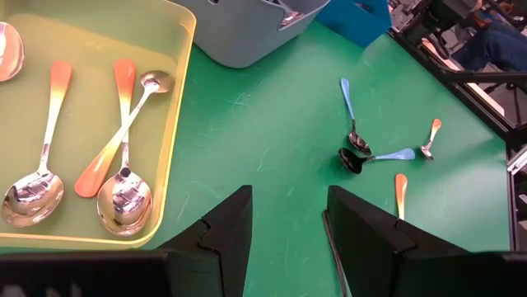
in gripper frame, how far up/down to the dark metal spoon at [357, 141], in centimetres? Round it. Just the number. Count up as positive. -7
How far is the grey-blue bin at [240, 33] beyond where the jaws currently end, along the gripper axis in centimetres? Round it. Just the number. 24
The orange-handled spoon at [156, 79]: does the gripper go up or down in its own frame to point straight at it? up
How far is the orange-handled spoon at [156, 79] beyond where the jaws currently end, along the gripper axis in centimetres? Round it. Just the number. 20
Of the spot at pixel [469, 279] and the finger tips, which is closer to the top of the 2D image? the finger tips
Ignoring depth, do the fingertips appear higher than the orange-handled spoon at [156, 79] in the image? no
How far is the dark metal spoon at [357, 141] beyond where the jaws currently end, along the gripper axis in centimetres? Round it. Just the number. 28
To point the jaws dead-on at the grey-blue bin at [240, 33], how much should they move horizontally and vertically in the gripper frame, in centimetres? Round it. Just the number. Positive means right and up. (-4, 8)
